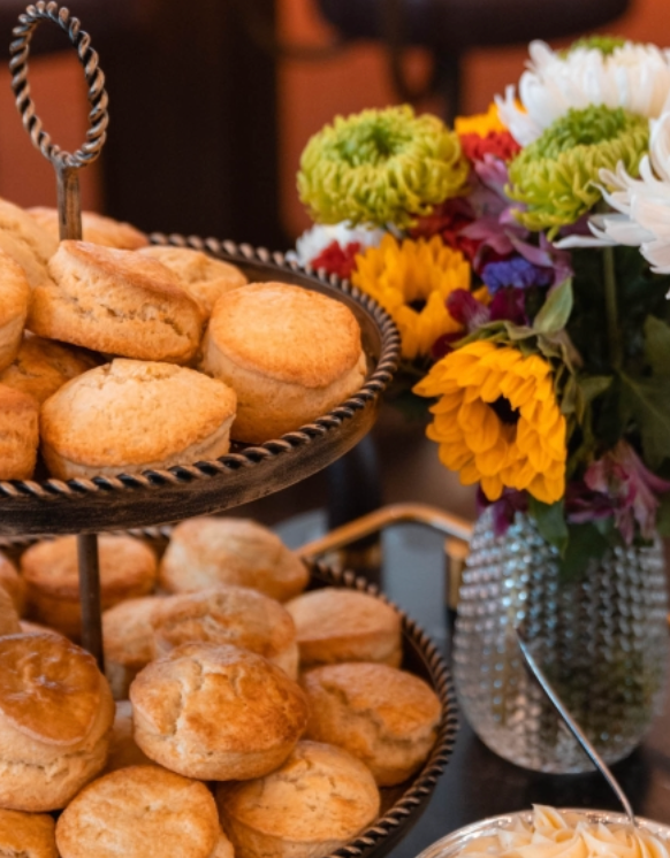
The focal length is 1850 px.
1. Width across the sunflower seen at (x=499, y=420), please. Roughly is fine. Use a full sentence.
The sunflower seen at (x=499, y=420) is approximately 7 cm in width.
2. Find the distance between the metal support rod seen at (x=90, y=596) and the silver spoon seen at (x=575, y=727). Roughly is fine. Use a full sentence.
The estimated distance from the silver spoon seen at (x=575, y=727) to the metal support rod seen at (x=90, y=596) is 21 cm.
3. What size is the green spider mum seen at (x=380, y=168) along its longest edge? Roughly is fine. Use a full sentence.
Based on the photo, the length of the green spider mum seen at (x=380, y=168) is estimated at 7 cm.
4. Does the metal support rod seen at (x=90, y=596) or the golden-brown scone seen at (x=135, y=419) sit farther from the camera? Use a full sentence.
Between the metal support rod seen at (x=90, y=596) and the golden-brown scone seen at (x=135, y=419), the greater distance from the camera belongs to the metal support rod.
